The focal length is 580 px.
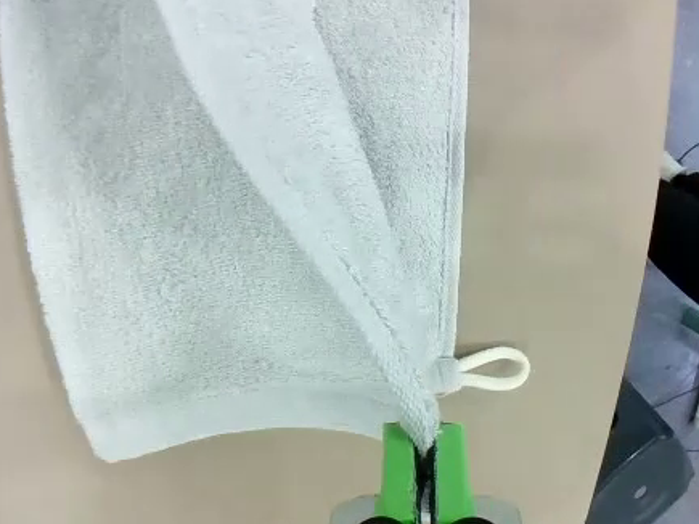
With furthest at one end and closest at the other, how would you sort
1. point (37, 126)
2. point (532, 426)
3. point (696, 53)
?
1. point (696, 53)
2. point (532, 426)
3. point (37, 126)

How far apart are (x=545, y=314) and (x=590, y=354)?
41 mm

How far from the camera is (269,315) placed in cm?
22.1

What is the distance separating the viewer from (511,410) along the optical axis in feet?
0.888

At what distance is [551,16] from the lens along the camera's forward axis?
21.3 cm

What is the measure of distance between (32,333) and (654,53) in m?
0.288

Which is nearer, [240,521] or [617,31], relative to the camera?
[617,31]

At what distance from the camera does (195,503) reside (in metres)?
0.244

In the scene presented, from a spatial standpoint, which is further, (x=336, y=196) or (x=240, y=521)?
(x=240, y=521)

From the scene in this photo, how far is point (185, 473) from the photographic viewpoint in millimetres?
238

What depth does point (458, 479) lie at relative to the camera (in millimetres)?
119

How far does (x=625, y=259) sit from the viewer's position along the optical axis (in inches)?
10.22

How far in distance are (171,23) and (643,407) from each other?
3.944 feet

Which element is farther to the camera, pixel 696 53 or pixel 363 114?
pixel 696 53

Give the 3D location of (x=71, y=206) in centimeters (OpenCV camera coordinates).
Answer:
(-9.9, -2.1, 19.1)

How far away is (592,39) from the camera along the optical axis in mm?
220

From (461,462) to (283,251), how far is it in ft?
0.372

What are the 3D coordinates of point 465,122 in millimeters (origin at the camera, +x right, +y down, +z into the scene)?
(44, -55, 219)

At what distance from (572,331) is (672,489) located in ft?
3.667

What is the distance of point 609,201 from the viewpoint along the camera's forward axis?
0.246 meters

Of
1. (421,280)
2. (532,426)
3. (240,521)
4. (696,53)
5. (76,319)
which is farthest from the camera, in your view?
(696,53)

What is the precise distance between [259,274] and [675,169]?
4.242 ft

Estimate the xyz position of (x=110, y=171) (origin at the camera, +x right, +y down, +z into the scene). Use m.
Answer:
(-0.083, -0.032, 0.190)
